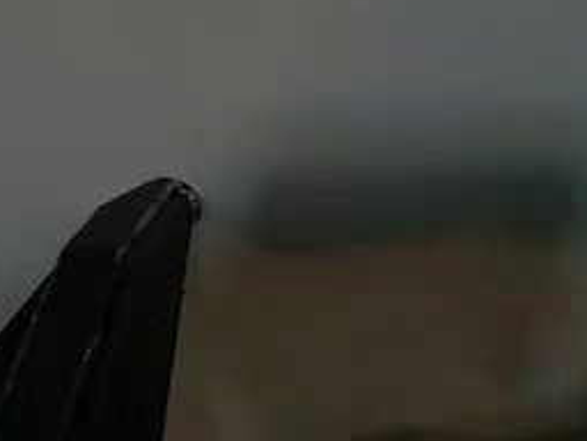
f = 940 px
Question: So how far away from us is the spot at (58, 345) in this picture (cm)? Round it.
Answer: It's about 8 cm away.

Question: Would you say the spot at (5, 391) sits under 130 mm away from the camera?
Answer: Yes

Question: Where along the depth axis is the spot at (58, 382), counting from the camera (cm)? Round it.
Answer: Around 8 cm.

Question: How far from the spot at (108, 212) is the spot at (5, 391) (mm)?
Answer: They're about 26 mm apart.

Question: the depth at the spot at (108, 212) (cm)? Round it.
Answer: I'd say 10 cm.

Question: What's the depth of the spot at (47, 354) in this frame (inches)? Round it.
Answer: 3 in, roughly.

